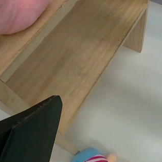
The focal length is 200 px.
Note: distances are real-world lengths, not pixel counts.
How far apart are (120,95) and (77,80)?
0.238 metres

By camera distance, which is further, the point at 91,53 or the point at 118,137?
the point at 118,137

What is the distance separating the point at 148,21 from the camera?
0.728 m

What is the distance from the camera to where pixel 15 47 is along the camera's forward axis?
19.6 cm

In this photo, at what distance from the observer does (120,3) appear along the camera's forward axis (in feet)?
1.632

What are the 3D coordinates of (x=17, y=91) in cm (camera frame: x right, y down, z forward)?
(-12.4, 2.1, 42.5)

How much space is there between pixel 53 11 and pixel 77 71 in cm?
22.0

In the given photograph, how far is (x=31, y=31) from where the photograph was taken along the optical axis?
20.2 centimetres

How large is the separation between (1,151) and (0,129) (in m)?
0.011

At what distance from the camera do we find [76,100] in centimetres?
39.4

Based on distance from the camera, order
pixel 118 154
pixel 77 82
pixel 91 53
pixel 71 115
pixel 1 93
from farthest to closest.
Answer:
pixel 118 154 → pixel 91 53 → pixel 77 82 → pixel 71 115 → pixel 1 93

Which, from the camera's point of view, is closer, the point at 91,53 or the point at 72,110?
the point at 72,110

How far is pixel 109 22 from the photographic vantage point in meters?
0.473

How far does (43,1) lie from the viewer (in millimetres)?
189

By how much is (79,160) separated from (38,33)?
36.7 centimetres

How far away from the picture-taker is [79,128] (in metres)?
0.587

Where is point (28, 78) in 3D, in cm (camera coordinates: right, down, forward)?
(-10.5, -0.6, 43.6)

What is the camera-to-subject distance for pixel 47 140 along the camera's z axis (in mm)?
128

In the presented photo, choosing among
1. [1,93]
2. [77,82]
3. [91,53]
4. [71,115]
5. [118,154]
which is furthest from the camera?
[118,154]

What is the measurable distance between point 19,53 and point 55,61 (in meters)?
0.252

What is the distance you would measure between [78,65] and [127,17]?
174 mm

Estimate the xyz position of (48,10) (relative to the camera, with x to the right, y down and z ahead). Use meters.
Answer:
(-0.033, -0.072, 0.212)

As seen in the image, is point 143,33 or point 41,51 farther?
point 143,33
